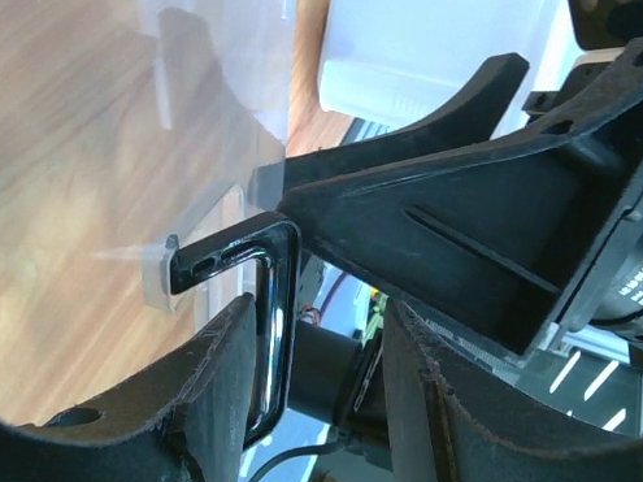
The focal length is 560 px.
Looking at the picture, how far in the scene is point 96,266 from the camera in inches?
7.47

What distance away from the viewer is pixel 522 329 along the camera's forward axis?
0.16 metres

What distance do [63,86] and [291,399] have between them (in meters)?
0.29

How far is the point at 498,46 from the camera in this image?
0.29 meters

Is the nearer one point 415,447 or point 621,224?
point 415,447

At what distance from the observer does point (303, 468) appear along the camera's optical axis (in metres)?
0.77

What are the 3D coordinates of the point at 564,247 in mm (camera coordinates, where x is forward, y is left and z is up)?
(160, -69, -2)

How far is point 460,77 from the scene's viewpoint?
307 mm

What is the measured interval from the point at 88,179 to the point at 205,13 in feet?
0.26

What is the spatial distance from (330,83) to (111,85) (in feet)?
0.61

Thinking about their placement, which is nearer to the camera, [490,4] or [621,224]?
[621,224]

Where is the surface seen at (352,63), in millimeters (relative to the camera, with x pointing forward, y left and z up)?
(327, -18, 104)

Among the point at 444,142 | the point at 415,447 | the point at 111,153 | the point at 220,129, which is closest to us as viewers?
the point at 415,447

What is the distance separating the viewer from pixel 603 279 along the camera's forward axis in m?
0.16

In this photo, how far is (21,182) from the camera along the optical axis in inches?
5.79

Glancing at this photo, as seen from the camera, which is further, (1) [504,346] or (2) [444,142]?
(2) [444,142]

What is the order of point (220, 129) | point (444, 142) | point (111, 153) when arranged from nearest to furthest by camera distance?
point (111, 153)
point (444, 142)
point (220, 129)

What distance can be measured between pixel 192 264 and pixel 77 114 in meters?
0.06

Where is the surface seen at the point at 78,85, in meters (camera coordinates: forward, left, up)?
(0.156, 0.068, 0.043)

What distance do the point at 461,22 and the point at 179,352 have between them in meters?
0.26

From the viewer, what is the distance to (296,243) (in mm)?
147

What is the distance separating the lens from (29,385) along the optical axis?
17.4 centimetres

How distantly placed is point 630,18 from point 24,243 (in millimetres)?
217
